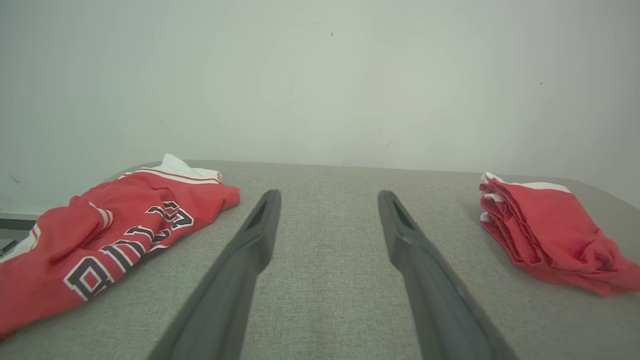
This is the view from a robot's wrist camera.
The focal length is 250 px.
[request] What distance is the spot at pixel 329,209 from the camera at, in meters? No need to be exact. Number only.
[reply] 0.33
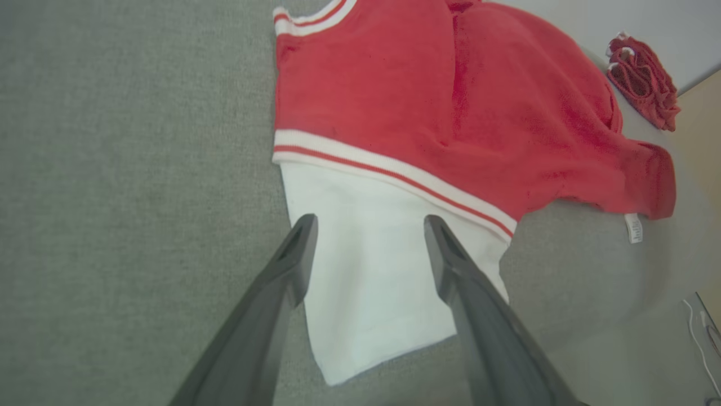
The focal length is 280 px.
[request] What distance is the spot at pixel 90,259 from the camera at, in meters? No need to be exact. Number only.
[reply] 0.10
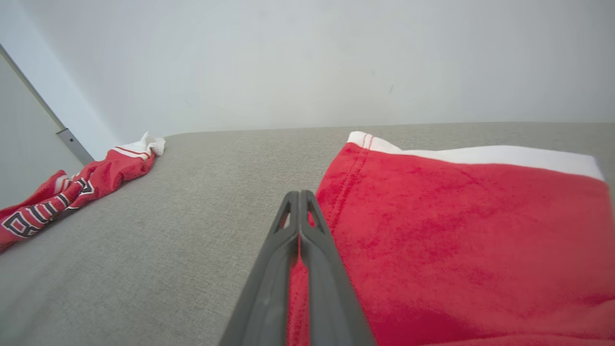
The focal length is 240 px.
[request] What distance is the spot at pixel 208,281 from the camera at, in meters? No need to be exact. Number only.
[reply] 0.17
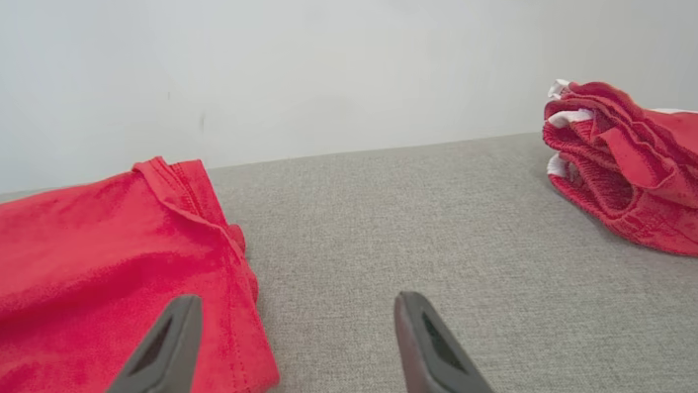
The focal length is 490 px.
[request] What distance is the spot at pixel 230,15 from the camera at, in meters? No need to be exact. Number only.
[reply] 0.57
